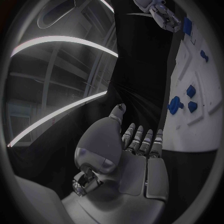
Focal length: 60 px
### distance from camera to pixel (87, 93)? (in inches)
91.0 in

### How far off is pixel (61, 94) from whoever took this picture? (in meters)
1.720 m

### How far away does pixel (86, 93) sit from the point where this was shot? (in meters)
2.302 m

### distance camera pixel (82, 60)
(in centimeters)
182.3 cm

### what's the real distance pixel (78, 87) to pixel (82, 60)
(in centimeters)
78.5 cm

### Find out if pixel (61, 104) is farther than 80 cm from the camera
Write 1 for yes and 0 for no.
1

